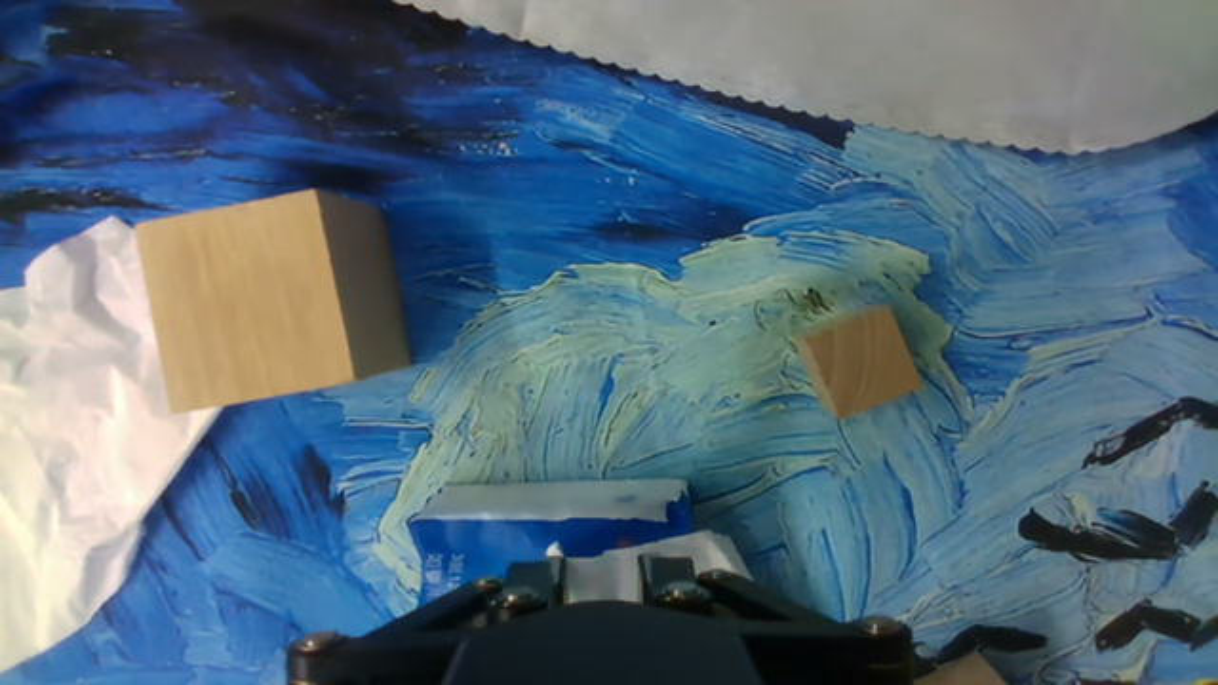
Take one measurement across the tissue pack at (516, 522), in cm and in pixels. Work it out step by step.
Actual size ≈ 9.4 cm
Edge pixels: (418, 547), (682, 481)
Apparent size = √((682 − 418)² + (547 − 481)²) = 272 px
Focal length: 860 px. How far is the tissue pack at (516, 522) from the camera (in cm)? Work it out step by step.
Depth = focal length × actual size / apparent size = 860 × 9.4 / 272 = 29.7 cm
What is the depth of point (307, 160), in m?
0.317
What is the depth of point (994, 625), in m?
0.316
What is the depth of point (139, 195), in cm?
32.0
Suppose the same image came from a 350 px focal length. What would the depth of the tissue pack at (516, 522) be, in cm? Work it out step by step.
Depth = focal length × actual size / apparent size = 350 × 9.4 / 272 = 12.1 cm
